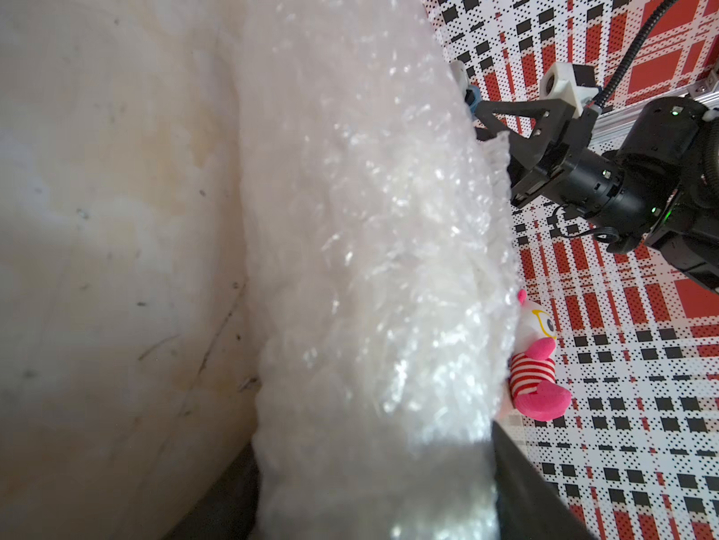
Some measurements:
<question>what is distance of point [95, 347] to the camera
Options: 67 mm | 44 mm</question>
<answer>67 mm</answer>
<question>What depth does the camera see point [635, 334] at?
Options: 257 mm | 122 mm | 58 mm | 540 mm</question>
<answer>540 mm</answer>
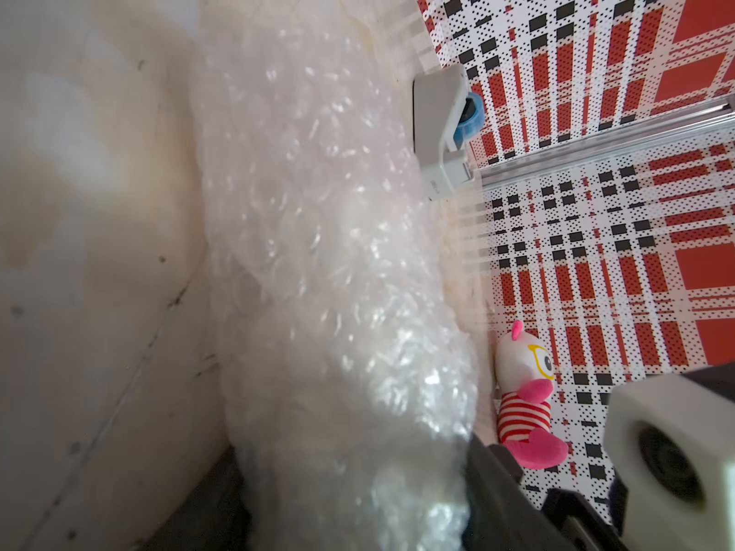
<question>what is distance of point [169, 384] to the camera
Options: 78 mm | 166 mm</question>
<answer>78 mm</answer>
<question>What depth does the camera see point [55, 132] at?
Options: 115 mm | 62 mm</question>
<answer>62 mm</answer>
